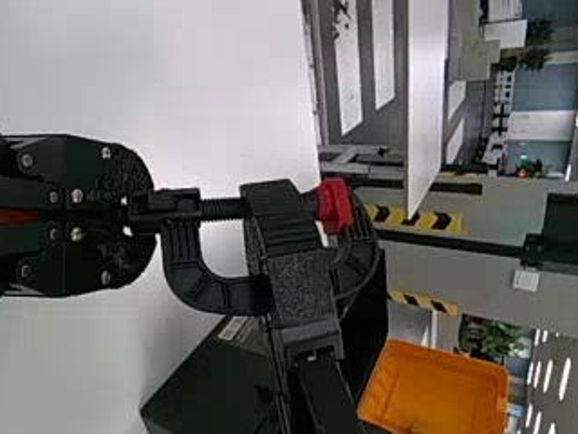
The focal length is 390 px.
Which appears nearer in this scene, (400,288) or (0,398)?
(0,398)

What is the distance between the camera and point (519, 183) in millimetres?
2667

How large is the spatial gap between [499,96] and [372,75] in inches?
404.81

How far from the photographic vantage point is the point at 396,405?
0.601 m

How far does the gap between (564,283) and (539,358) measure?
9082 millimetres

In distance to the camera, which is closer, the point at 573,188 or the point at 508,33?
the point at 573,188

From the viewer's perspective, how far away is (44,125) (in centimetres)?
28.2

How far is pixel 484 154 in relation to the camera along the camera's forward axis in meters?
9.488

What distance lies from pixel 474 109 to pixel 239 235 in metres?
9.772

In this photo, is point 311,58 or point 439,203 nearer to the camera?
point 311,58

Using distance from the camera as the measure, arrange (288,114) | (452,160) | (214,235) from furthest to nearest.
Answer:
(452,160) → (288,114) → (214,235)

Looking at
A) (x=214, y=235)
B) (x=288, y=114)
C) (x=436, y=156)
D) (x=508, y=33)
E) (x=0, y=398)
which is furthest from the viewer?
(x=508, y=33)

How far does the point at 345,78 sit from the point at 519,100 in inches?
428.64

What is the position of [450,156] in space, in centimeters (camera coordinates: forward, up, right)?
(691.0, 105.8, 281.2)

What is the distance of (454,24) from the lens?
564.1 cm

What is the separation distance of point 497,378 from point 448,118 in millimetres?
6371

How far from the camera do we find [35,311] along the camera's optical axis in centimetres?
29.3

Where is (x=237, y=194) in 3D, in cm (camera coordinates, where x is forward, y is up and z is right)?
(49.5, 2.9, -6.6)

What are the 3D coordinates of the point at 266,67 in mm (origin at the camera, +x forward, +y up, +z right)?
(519, 199, -31)

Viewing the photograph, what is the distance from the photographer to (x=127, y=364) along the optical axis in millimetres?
376

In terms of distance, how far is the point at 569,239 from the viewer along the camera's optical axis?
1503 mm

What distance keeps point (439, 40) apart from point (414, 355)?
50.30 inches

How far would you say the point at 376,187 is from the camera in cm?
253.2
